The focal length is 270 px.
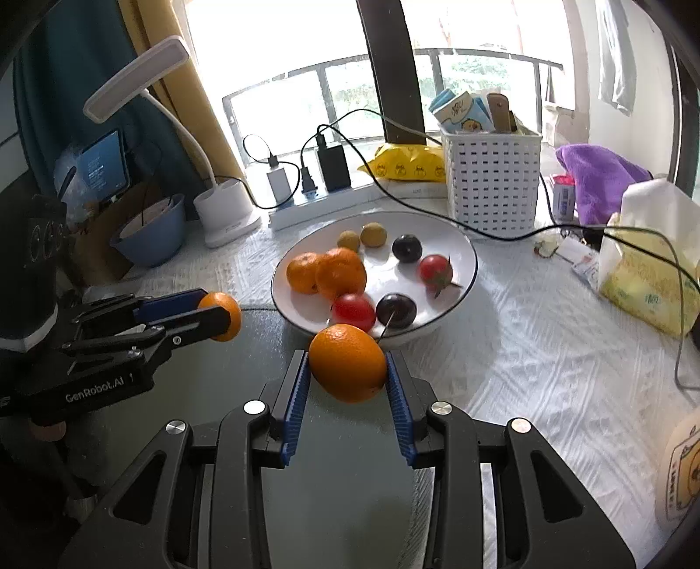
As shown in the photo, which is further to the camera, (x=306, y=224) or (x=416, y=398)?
(x=306, y=224)

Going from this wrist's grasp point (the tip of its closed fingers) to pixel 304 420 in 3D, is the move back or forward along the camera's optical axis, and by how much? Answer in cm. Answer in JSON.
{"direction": "forward", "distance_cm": 3.0}

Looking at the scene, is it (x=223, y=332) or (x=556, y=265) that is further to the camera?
(x=556, y=265)

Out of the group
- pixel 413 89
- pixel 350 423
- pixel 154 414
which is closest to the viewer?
pixel 350 423

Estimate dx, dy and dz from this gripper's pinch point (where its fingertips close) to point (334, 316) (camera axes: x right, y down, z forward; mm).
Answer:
(-10, -15, 62)

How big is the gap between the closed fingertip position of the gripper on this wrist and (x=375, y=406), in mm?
52

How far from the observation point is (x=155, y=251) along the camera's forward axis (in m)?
0.366

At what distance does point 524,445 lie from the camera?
5.4 cm

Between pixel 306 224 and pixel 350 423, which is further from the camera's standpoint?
pixel 306 224

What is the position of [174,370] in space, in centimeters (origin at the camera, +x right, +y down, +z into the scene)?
(-16.4, 8.1, 21.1)

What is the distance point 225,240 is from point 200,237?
3.70 inches

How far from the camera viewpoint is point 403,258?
0.240 meters

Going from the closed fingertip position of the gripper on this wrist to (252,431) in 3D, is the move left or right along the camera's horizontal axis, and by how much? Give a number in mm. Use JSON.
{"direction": "left", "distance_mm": 29}

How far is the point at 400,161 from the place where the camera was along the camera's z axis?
13.43 inches

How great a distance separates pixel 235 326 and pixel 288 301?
0.064m

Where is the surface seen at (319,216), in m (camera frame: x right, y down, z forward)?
(-0.039, -0.102, 0.383)

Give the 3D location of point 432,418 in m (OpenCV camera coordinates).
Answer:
(0.027, 0.041, 0.073)

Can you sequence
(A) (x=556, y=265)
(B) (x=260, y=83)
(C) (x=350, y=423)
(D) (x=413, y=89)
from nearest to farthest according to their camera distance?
(C) (x=350, y=423), (A) (x=556, y=265), (D) (x=413, y=89), (B) (x=260, y=83)

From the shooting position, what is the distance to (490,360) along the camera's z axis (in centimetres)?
16.1

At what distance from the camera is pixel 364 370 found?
0.103 metres

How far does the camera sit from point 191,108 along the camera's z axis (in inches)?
12.21

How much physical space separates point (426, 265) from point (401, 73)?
1.096 ft

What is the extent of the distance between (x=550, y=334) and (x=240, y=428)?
0.206m

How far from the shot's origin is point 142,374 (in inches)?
3.48

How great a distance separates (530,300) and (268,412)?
211 mm

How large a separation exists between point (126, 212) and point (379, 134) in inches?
67.54

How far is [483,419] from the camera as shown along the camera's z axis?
5.22 inches
